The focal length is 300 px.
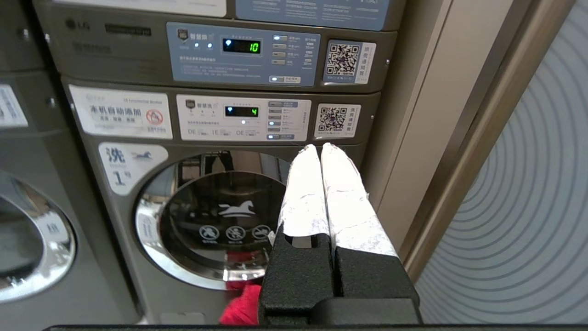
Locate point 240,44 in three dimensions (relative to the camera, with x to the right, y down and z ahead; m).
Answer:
(-0.100, -0.225, 0.554)

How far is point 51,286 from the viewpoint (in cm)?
89.6

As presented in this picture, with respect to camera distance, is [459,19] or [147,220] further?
[147,220]

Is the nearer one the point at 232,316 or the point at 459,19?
the point at 459,19

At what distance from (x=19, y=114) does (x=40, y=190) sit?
0.666ft

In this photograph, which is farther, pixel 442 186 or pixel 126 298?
pixel 126 298

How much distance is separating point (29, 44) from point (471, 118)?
0.94 metres

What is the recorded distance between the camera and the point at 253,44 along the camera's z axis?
1.829 ft

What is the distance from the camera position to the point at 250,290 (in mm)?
935

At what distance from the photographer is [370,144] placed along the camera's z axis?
0.82 metres

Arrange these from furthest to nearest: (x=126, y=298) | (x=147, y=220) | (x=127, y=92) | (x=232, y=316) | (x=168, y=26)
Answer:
(x=126, y=298) → (x=232, y=316) → (x=147, y=220) → (x=127, y=92) → (x=168, y=26)

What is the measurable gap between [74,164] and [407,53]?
2.664 feet

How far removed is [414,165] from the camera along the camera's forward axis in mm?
764

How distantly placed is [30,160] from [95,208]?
19.1 centimetres

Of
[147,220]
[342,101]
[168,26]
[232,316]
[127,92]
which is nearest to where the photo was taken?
[168,26]

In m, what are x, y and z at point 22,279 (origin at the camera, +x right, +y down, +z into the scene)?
(-0.788, 0.328, 0.859)

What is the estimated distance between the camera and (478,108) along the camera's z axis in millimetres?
689

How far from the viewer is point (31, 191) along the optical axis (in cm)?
71.3

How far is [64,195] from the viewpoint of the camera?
2.424 ft

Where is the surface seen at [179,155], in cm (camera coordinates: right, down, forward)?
(-26.3, -2.4, 68.0)

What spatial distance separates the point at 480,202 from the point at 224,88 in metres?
0.69

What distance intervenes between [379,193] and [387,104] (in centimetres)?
25.2

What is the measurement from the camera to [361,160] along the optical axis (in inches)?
30.95
